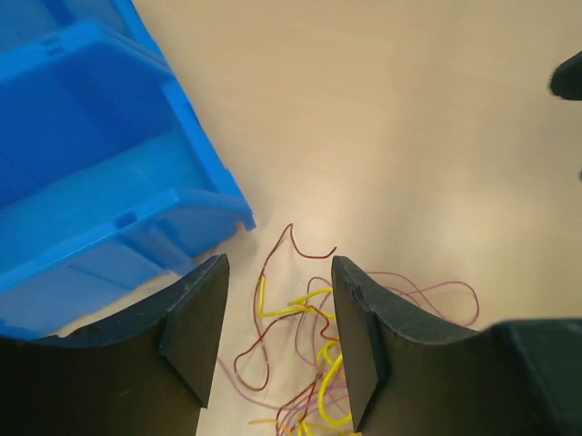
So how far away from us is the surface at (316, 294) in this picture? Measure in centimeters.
28.5 cm

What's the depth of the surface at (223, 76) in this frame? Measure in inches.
14.4 in

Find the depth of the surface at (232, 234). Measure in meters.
0.300 m

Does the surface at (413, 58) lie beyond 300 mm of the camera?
yes

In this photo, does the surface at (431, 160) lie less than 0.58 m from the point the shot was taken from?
yes

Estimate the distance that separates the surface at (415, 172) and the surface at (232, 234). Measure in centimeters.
17.3 cm

